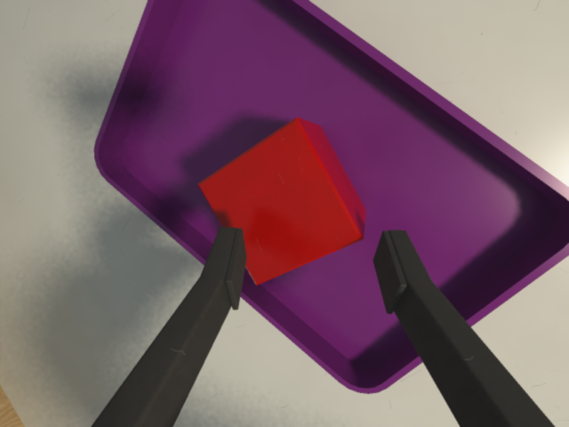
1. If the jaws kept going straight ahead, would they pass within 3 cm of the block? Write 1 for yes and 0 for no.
1
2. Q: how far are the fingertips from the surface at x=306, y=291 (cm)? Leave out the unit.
9.3
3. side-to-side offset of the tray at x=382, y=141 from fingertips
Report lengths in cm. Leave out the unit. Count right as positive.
4.6
